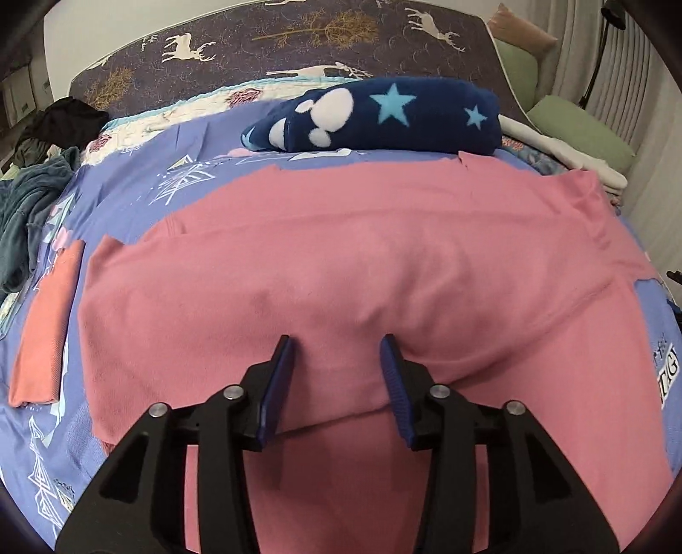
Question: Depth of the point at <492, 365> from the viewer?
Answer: 108 millimeters.

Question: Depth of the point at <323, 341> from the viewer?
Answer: 114 millimeters.

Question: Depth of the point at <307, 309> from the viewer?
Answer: 124 millimeters.

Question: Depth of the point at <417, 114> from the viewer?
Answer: 248 millimeters.

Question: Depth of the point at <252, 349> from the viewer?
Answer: 110 millimeters.

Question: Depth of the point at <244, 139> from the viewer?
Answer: 351 millimeters.

